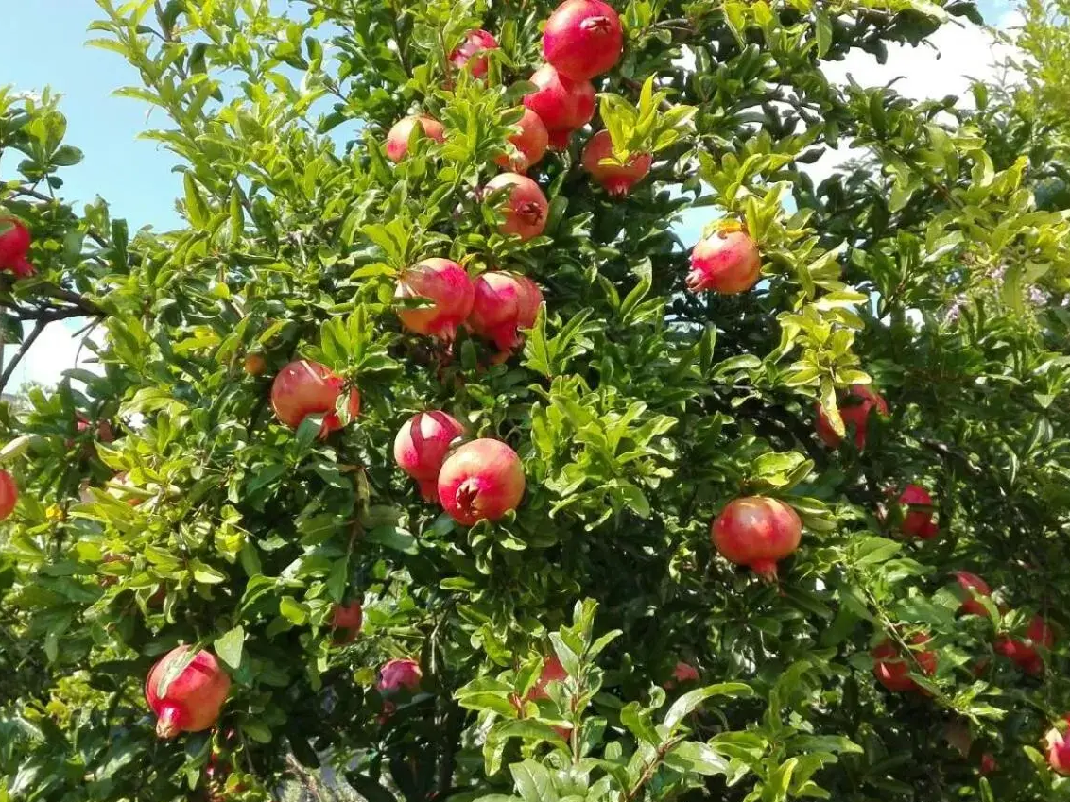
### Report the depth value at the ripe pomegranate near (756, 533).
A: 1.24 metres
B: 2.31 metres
A

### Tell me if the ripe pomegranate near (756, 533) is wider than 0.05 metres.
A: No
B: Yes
B

